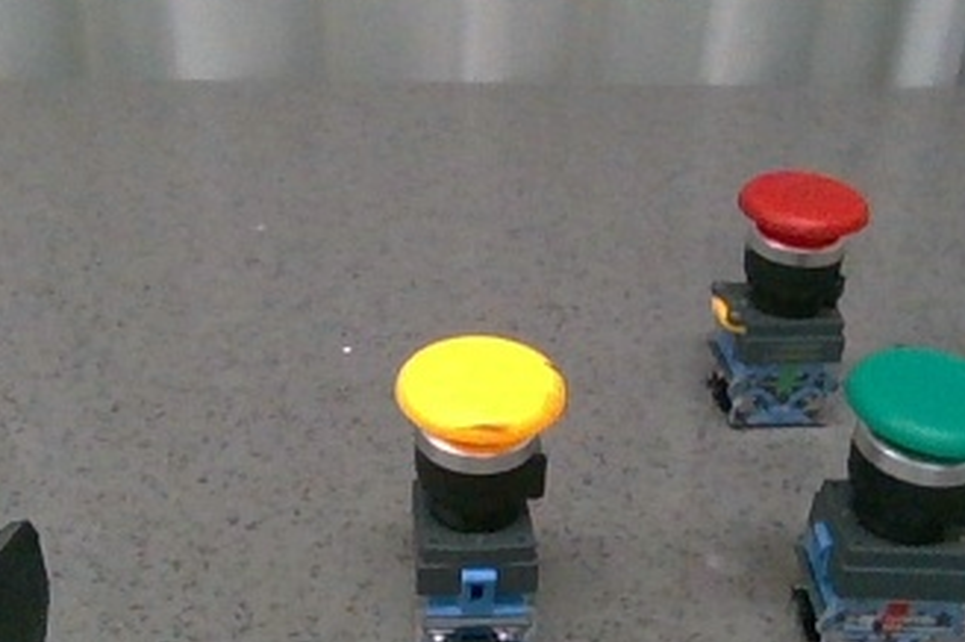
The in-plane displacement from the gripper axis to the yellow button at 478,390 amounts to 7mm right and 82mm down.
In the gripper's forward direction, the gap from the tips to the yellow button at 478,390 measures 140mm.
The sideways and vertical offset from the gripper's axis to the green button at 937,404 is 105mm right and 78mm down.
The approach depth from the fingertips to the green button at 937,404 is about 128mm.
